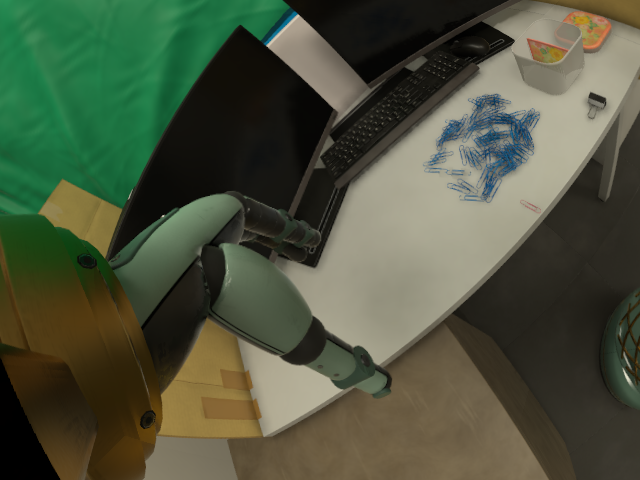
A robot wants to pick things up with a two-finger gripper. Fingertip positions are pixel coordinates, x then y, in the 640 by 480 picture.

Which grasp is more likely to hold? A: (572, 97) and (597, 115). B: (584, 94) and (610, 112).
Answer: B

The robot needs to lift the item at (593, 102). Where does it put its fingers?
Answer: [[583, 96], [608, 113]]

